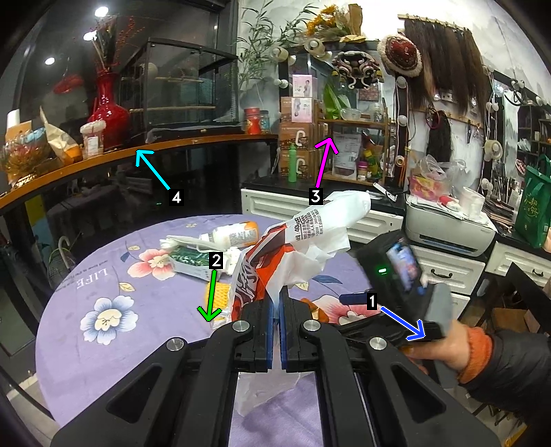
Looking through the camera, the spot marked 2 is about 31 centimeters away.
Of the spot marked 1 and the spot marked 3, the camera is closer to the spot marked 1.
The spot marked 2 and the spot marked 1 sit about 30 centimeters from each other.
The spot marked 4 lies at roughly 57 centimeters from the camera.
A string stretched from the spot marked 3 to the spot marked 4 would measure 95 centimeters.
